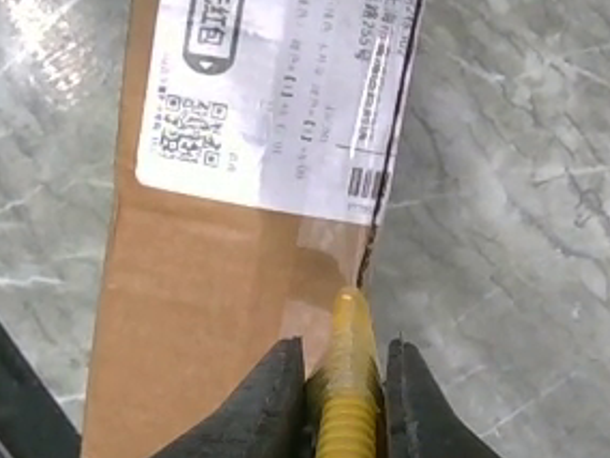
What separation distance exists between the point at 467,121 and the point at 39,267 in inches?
6.17

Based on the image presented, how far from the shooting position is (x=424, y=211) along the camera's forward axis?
0.965 feet

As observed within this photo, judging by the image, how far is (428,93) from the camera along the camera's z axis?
28.8cm

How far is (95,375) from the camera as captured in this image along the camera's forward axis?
0.23m

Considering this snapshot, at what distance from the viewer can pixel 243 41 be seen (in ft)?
0.69

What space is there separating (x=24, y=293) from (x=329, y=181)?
0.14 m

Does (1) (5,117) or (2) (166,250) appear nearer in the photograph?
(2) (166,250)

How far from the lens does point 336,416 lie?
11.7cm

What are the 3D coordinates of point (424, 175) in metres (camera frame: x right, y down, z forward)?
(0.042, -0.019, 0.292)

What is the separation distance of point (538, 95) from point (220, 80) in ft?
0.41

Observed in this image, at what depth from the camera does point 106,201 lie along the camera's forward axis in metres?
0.30

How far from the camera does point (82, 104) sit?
0.29 meters

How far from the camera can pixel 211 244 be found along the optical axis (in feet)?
0.72

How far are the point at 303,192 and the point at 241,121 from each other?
23 millimetres

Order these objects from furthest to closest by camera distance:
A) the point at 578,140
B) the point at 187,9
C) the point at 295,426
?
the point at 578,140, the point at 187,9, the point at 295,426

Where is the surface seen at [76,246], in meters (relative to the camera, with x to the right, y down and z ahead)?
(-0.079, 0.006, 0.300)

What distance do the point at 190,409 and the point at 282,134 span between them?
77 millimetres

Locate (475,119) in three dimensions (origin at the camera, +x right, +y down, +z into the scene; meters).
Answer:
(0.059, -0.038, 0.288)

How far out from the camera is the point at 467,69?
286 millimetres

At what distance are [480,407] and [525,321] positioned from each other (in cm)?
3.6

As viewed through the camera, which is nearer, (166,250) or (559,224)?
(166,250)

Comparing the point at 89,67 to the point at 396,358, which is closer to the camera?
the point at 396,358

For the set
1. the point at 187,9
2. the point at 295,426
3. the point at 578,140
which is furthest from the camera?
the point at 578,140
